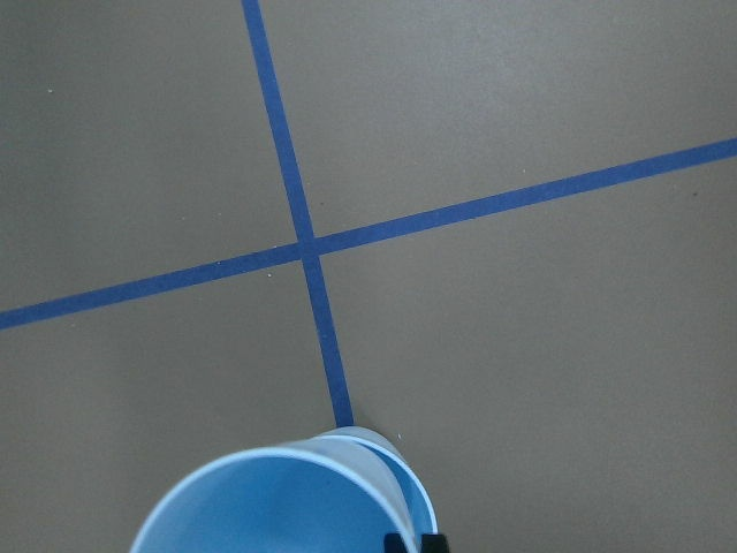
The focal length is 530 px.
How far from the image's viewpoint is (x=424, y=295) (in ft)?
0.98

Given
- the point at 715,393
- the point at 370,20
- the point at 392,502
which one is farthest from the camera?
the point at 370,20

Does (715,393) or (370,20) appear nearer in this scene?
(715,393)

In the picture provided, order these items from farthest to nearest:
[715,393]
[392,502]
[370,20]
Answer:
[370,20]
[715,393]
[392,502]

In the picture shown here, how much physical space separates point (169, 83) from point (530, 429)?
288 millimetres

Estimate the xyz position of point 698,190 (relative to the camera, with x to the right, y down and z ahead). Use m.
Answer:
(0.185, -0.047, 0.297)

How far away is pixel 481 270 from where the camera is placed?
0.30 meters

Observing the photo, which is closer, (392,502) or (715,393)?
(392,502)

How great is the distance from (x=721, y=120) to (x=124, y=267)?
0.35 meters

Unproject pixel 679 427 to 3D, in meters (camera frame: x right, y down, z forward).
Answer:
(0.167, 0.082, 0.284)

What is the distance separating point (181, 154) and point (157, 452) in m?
0.17

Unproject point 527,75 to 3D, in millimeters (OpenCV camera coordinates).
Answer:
(92, -116, 308)

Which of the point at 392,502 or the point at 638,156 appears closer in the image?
the point at 392,502

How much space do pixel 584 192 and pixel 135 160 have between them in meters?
0.26

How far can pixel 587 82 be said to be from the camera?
1.005 feet

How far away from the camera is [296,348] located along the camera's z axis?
11.71 inches

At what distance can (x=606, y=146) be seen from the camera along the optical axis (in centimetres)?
30.2

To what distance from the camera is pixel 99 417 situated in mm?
298

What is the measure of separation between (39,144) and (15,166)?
0.02 m

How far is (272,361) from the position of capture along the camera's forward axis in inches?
11.71

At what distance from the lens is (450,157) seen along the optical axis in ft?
1.00

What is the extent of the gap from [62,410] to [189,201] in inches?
5.45

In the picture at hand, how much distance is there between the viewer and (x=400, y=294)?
298mm
